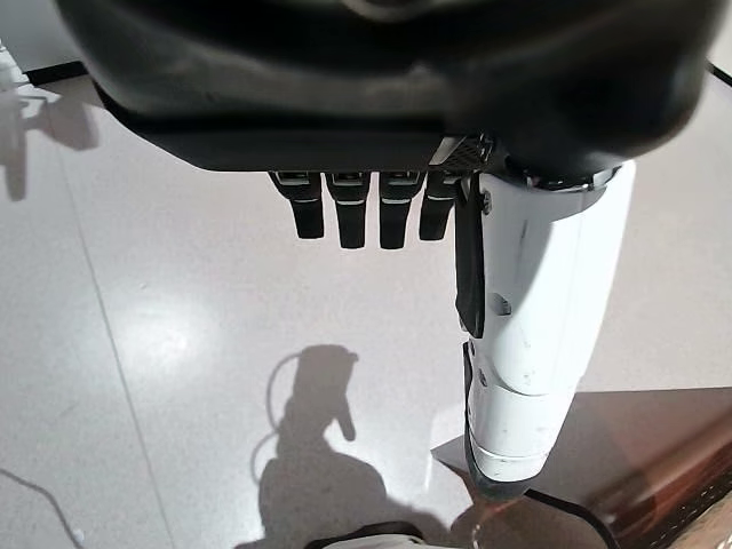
### Is the surface at (x=241, y=343) out past 29 centimetres from the camera?
yes

### Check: the surface at (x=699, y=261) nearer than 44 centimetres to camera?
no

### does the surface at (x=668, y=302) exceed 30 centimetres in distance from the camera
yes

### Can you tell how far the surface at (x=102, y=295) is from the camera in centimetres? Answer in a sentence.
Measured from the camera, the surface at (x=102, y=295) is 65.1 centimetres away.

### please estimate depth for the surface at (x=47, y=470)
(in centimetres) Answer in a sentence.
In this image, the depth of the surface at (x=47, y=470) is roughly 53.8 centimetres.

### Distance from camera: which is greater, the surface at (x=103, y=138) or the surface at (x=76, y=382)? Answer in a sentence.
Between the surface at (x=76, y=382) and the surface at (x=103, y=138), the one that lies farther from the camera is the surface at (x=103, y=138).

### Give me the direct distance from the surface at (x=76, y=382) to the surface at (x=241, y=343). (in centimetres) Answer in a sentence.
The surface at (x=76, y=382) and the surface at (x=241, y=343) are 25.6 centimetres apart.

